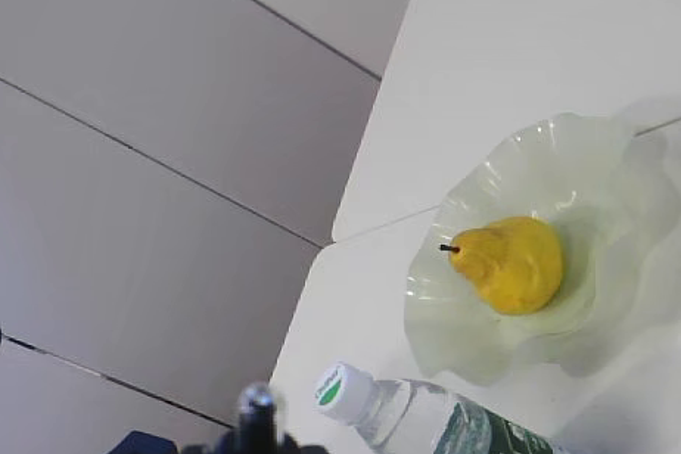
### What is the distance between the pear seen at x=506, y=263 and the plate seen at x=608, y=167, measured point to point?
9.7 centimetres

### I'm curious how wide the pear is.
7.0 centimetres

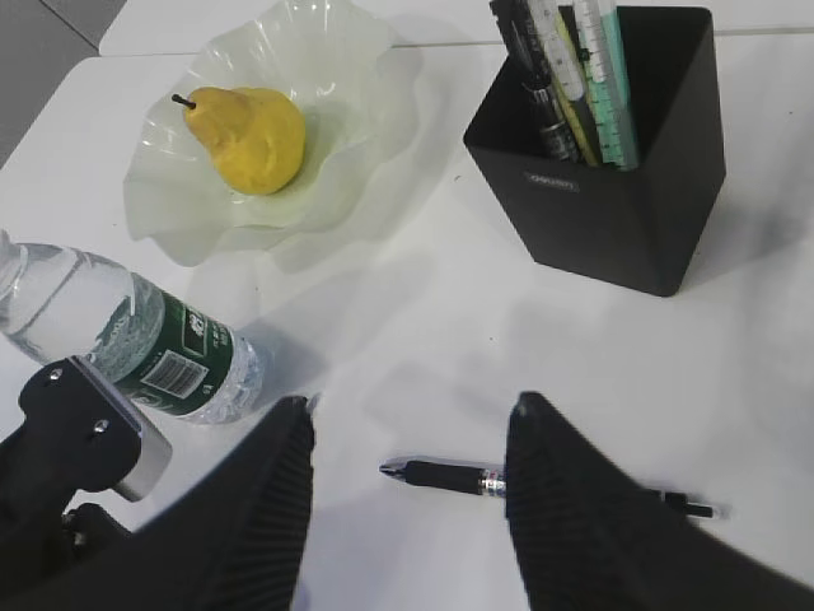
### I'm curious how wide the yellow pear is.
7.1 centimetres

